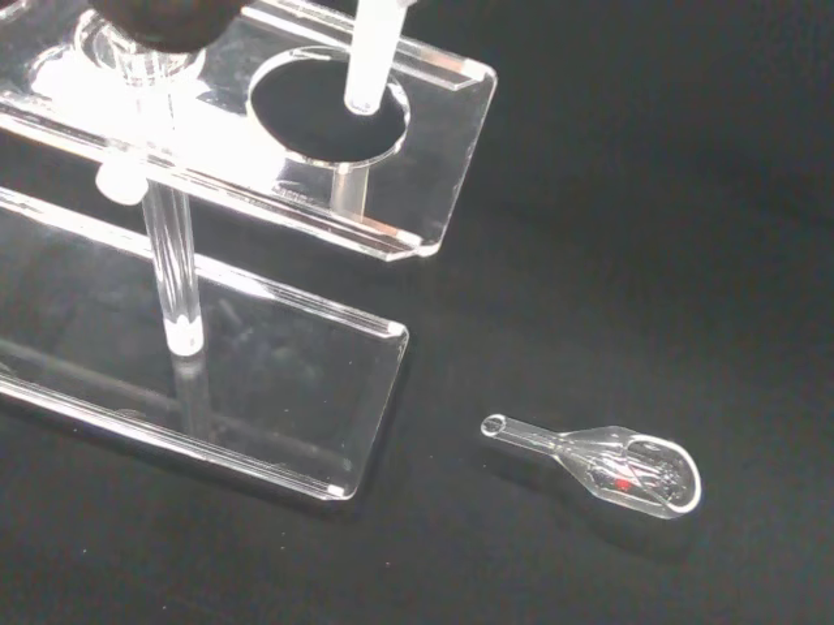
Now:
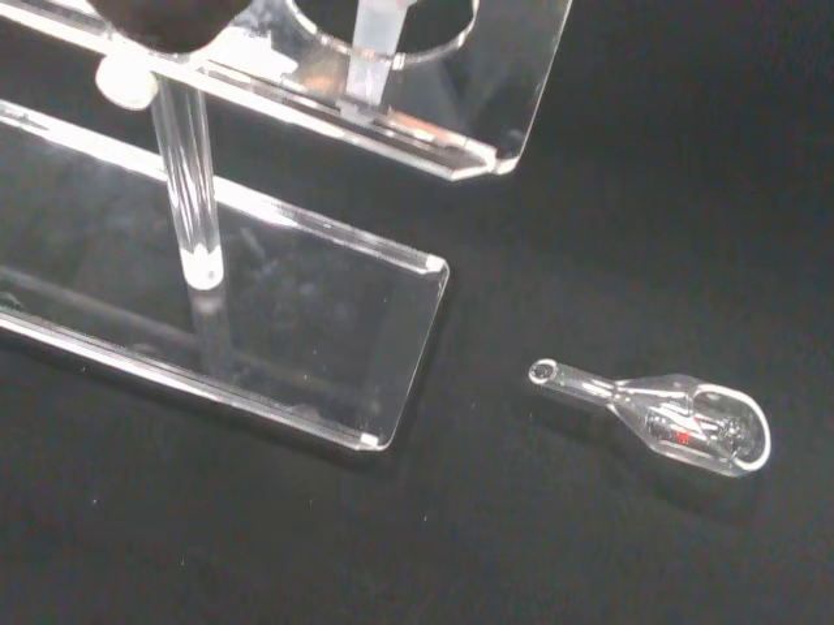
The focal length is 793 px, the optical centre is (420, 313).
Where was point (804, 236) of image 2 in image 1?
[731, 300]
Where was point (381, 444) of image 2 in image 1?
[346, 494]
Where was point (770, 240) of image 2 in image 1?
[700, 303]
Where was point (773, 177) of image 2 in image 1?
[702, 247]
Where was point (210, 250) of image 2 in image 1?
[191, 320]
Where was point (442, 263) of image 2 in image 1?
[402, 328]
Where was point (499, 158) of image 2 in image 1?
[423, 244]
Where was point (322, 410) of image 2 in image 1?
[292, 465]
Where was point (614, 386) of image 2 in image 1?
[557, 437]
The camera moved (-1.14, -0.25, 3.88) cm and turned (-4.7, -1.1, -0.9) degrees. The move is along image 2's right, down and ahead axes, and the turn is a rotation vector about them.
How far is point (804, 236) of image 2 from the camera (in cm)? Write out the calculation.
Match in image 1: (731, 300)
Lens distortion: small
With the camera's turn undone = (731, 300) rotated by (4.7, 1.1, 0.9) degrees = (751, 239)
Disparity in x = 751 − 804 = -53 px
Pixels from centre = 751 − 420 = 331 px
Depth = (focal length × move right − pixels from centre × move ahead) / disparity = (793 × (-1.14) − 331 × 3.88) / (-53) = (-904.02 − 1284.28) / (-53) = -2188.3 / (-53) = 41.3 cm
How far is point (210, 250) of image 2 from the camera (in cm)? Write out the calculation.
Match in image 1: (191, 320)
Lens distortion: small
With the camera's turn undone = (191, 320) rotated by (4.7, 1.1, 0.9) degrees = (207, 252)
Disparity in x = 207 − 210 = -3 px, too small to triangulate
Estimated depth ≈ 32.4 cm
